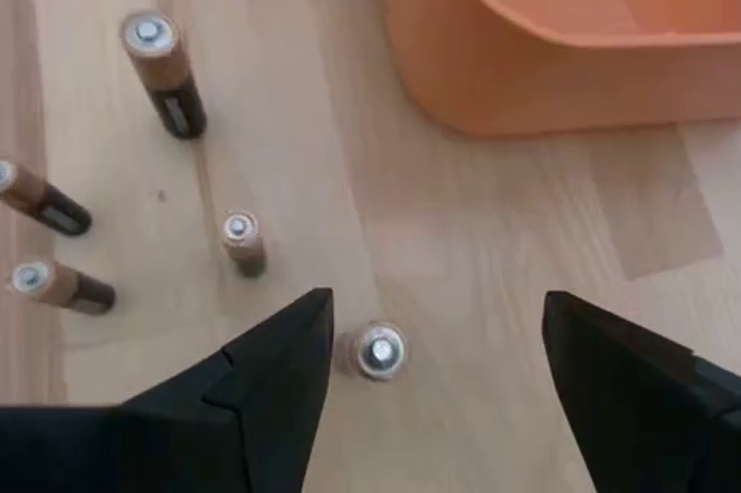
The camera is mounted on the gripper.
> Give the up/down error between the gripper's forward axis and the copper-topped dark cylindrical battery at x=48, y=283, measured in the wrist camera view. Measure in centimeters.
0.5 up
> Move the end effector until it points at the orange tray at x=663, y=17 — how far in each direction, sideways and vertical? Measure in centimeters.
10.7 right / 6.3 up
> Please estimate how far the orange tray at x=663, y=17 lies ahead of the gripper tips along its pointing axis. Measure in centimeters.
13.8
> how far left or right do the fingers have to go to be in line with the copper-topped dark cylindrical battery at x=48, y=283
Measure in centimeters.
8.6 left
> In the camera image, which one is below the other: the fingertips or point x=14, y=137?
the fingertips
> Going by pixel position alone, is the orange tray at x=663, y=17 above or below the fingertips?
above
